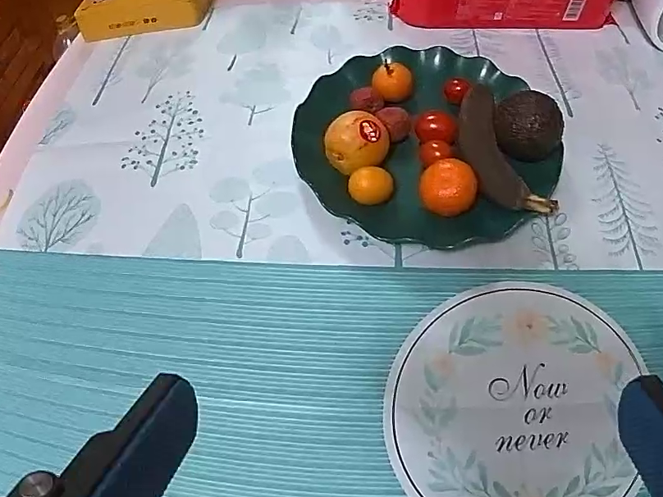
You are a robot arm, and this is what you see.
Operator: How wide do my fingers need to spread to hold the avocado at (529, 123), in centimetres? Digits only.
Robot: 5.9
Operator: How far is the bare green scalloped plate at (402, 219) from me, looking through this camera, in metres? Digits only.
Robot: 0.405
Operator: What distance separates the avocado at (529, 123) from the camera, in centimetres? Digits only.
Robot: 40.5
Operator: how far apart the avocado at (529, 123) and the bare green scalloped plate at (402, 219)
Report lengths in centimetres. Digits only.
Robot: 13.3
